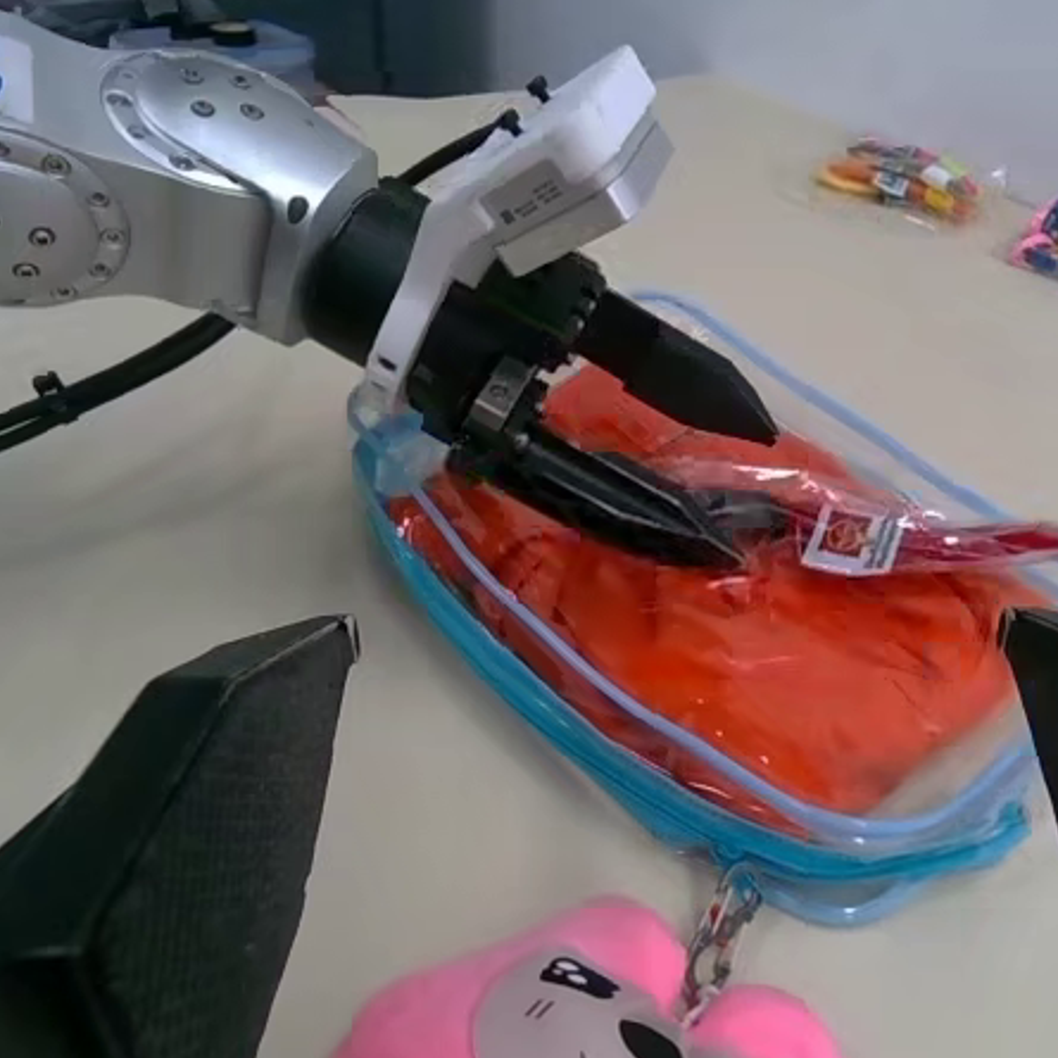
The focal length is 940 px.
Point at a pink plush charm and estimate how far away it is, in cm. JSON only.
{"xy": [548, 1035], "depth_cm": 17.2}
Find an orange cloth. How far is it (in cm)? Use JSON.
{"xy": [833, 683], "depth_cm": 28.1}
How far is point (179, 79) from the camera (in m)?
0.24
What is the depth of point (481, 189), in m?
0.22
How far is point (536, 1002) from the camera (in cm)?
17.8
